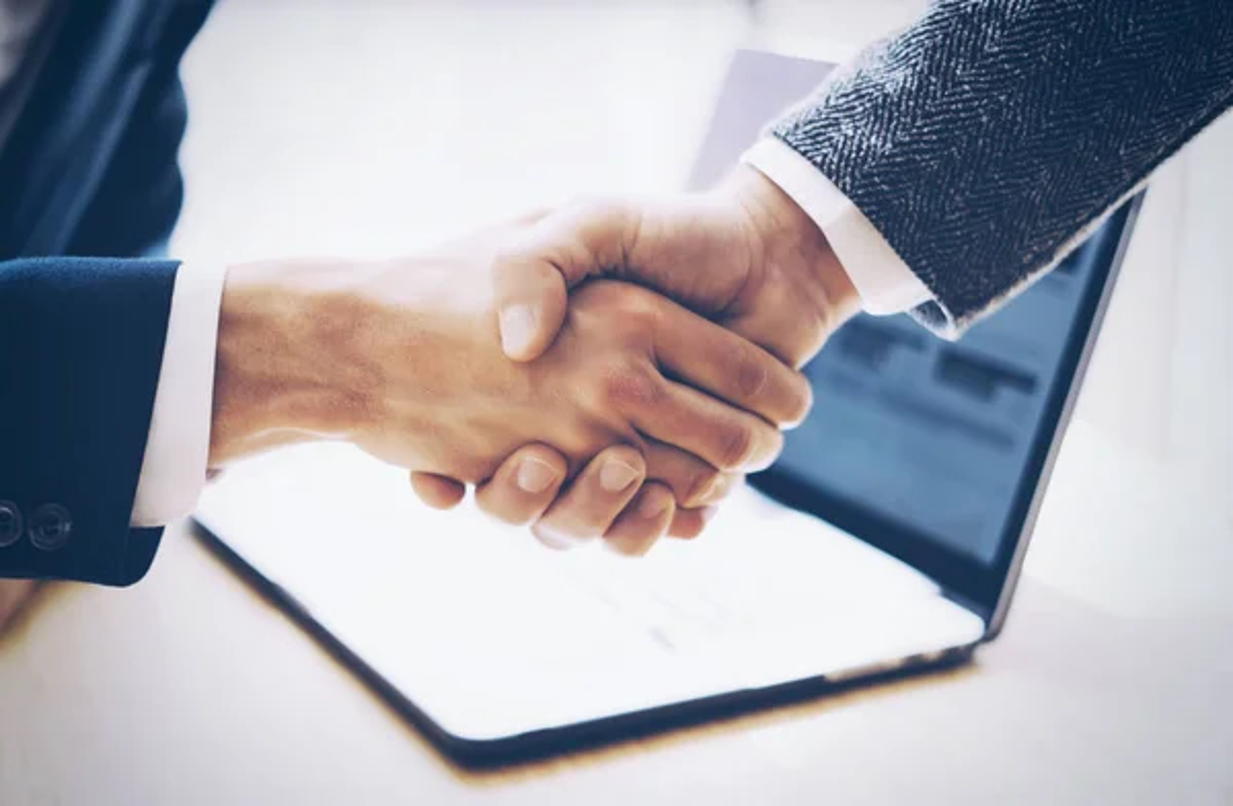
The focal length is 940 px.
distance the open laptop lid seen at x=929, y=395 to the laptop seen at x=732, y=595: 12 centimeters.
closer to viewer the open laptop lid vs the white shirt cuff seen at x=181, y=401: The white shirt cuff.
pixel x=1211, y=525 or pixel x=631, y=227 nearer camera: Pixel x=631, y=227.
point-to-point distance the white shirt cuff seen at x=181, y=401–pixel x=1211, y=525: 44 centimeters.
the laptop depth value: 34 centimeters.
